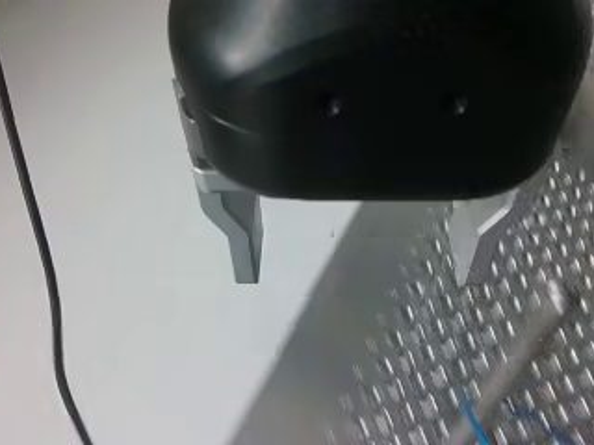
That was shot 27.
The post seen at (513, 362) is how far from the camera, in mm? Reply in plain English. Looks like 219 millimeters.
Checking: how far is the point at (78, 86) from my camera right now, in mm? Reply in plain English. 483 millimeters.
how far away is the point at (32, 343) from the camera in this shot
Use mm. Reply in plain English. 343 millimeters.
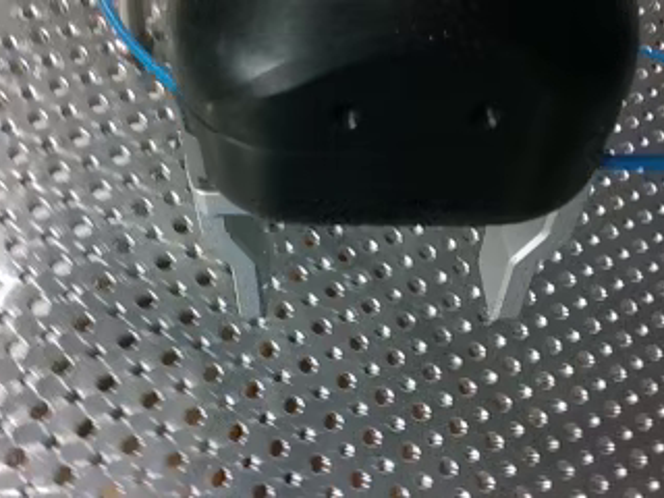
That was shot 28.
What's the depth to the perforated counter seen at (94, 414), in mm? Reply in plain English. Roughly 269 millimeters.
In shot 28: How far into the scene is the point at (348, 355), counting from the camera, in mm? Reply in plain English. Maybe 305 millimeters.
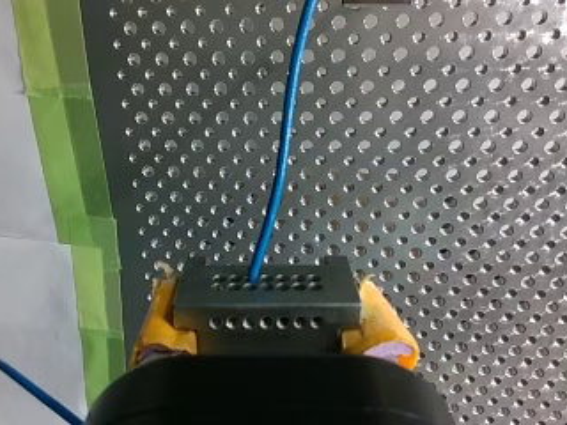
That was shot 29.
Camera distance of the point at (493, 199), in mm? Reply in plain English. Approximately 379 millimeters.
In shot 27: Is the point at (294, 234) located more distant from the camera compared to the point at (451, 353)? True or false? True
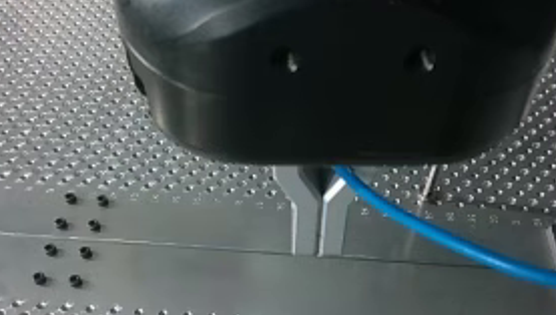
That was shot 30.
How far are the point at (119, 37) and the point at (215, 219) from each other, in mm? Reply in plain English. Close to 318 millimeters.
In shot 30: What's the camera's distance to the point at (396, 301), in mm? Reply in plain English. 503 millimeters or so.
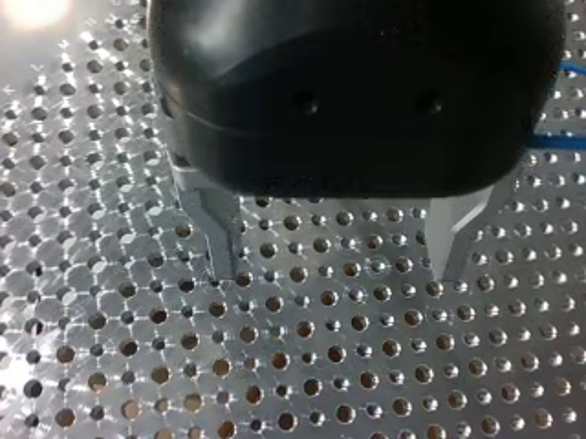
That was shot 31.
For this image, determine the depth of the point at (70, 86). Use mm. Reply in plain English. 309 millimeters or so.
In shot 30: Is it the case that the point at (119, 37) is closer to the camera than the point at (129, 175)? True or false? False
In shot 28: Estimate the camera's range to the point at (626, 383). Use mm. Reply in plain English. The camera is 339 millimeters from the point at (626, 383).
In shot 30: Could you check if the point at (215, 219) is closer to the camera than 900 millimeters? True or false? True
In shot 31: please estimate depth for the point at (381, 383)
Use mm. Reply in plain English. That's 272 millimeters.
